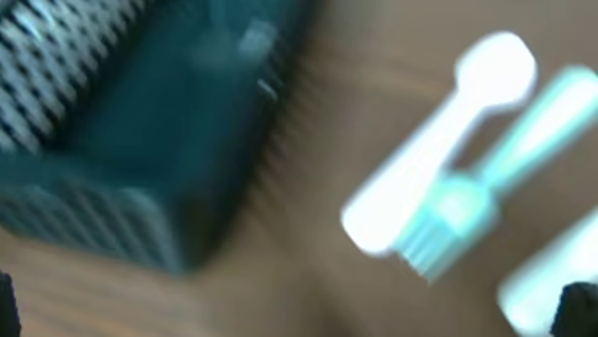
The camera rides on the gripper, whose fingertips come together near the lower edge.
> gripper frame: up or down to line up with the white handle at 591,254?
Down
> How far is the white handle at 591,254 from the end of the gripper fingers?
About 0.207m
